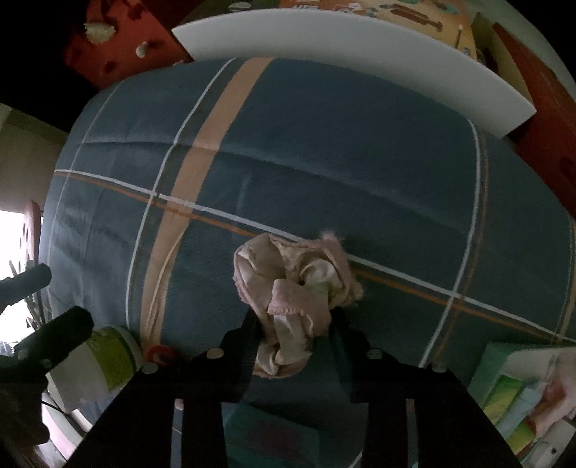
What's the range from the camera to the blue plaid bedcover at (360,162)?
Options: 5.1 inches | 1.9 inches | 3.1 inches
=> 5.1 inches
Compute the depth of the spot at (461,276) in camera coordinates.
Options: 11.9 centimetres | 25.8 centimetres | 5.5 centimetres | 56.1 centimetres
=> 11.9 centimetres
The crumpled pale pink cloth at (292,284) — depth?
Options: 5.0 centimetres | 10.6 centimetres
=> 10.6 centimetres
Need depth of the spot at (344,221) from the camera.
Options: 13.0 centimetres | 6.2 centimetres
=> 13.0 centimetres
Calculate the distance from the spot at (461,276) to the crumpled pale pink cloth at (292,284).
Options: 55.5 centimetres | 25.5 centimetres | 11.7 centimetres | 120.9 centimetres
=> 11.7 centimetres
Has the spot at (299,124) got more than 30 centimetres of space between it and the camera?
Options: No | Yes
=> No
